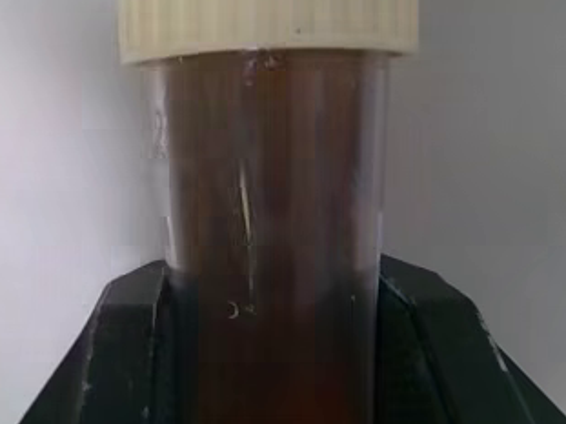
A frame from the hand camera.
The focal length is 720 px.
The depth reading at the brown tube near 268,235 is 0.075 meters.
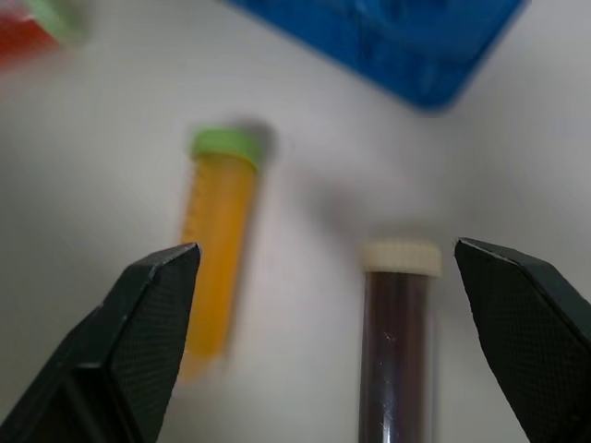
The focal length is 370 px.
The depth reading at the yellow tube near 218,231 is 0.164 meters.
